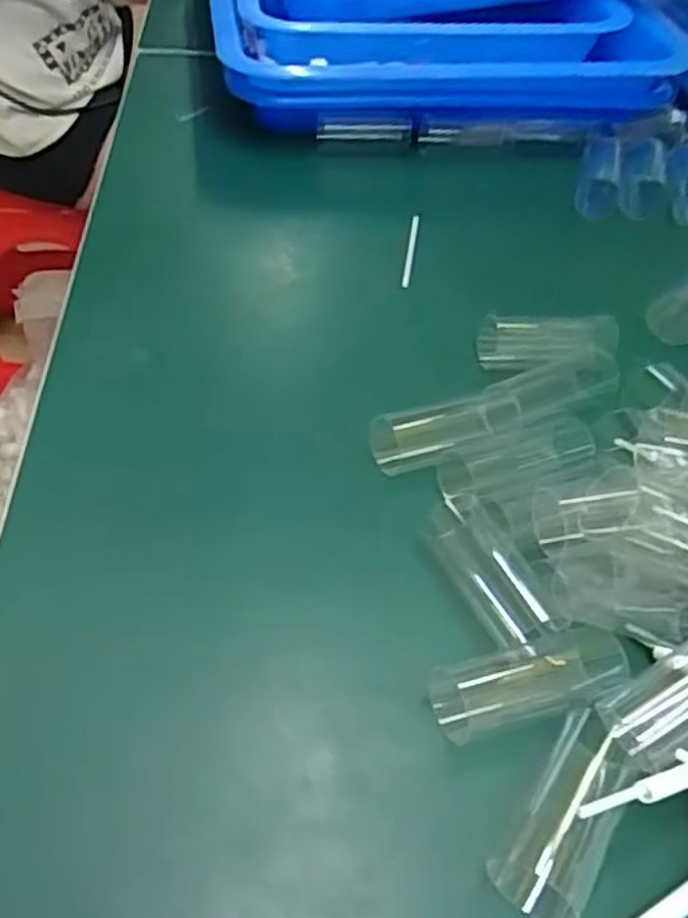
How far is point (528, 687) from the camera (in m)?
0.201
